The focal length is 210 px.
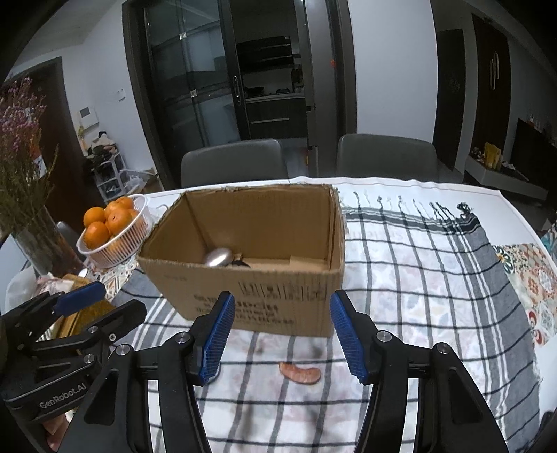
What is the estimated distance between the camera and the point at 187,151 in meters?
1.507

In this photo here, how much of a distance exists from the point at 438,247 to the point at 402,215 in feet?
0.387

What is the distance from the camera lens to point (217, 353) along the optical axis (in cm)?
7.9

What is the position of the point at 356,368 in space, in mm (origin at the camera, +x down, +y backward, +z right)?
(49, -68, 29)

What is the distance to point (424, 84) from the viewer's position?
0.860 m

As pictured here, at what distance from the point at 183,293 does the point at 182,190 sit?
1.758 feet

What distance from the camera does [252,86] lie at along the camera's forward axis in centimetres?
281.1

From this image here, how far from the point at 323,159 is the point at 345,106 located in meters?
0.532

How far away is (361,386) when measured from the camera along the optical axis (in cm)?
20.8

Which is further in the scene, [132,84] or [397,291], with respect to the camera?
[132,84]

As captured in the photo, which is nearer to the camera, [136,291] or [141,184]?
[136,291]

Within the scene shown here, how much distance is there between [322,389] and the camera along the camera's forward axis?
21.4 cm

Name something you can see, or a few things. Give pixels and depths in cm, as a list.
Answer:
- open cardboard box [265,300]: 20.8 cm

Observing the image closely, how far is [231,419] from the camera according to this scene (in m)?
0.191

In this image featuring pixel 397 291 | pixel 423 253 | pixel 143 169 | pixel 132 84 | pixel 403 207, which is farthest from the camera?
pixel 143 169

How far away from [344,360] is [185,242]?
0.288m

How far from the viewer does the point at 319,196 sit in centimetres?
28.0

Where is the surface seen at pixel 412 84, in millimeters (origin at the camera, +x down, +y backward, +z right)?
(-975, -887, 816)
